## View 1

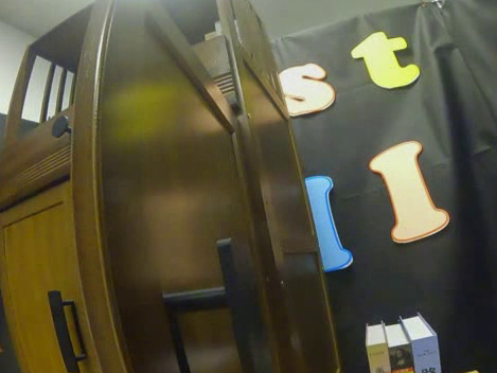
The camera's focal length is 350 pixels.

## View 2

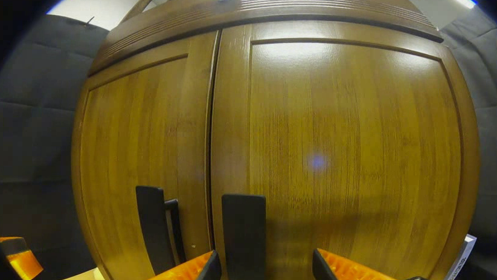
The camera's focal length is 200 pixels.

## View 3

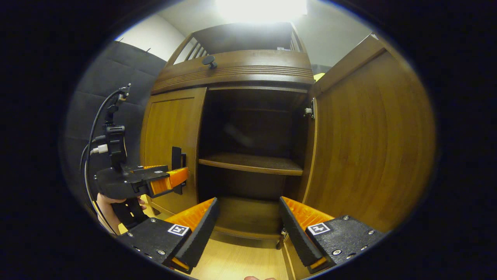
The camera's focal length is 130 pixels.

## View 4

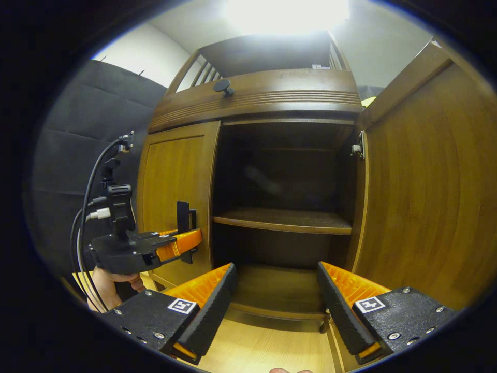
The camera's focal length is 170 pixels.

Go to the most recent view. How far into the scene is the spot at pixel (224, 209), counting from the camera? Approx. 0.459 m
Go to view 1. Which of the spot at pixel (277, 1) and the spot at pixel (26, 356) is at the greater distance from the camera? The spot at pixel (277, 1)
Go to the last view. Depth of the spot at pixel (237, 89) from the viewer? Approx. 0.340 m
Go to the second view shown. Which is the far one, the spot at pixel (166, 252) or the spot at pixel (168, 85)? The spot at pixel (168, 85)
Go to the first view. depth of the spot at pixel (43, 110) Approx. 0.776 m
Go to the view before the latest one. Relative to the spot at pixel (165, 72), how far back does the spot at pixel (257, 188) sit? Approx. 0.337 m
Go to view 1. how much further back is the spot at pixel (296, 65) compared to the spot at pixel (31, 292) Approx. 0.677 m
